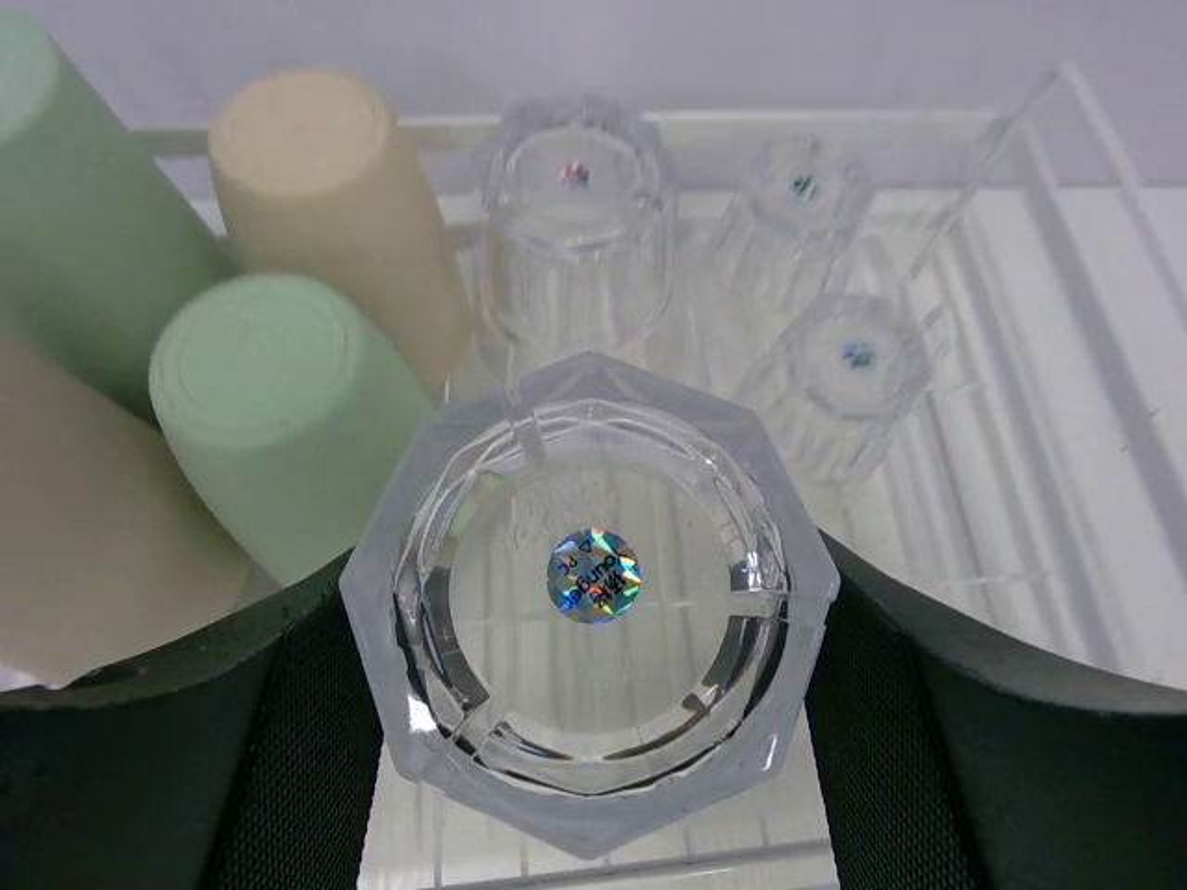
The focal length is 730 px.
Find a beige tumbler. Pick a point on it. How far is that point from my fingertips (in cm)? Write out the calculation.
Where the fingertips would meet: at (595, 539), depth: about 14.9 cm
Beige tumbler: at (323, 190), depth: about 20.4 cm
Ahead = object depth - fingertip depth = 20.4 - 14.9 = 5.5 cm
Right of the fingertips: about -7.8 cm
Down from the fingertips: about -9.2 cm
Distance = sqrt(ahead^2 + right^2 + down^2) = sqrt(5.5^2 + (-7.8)^2 + (-9.2)^2) = 13.3 cm
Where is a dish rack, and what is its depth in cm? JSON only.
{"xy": [1024, 501], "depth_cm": 33.9}
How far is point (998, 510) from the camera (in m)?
0.337
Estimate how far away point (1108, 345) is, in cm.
38.1
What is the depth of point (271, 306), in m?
0.185
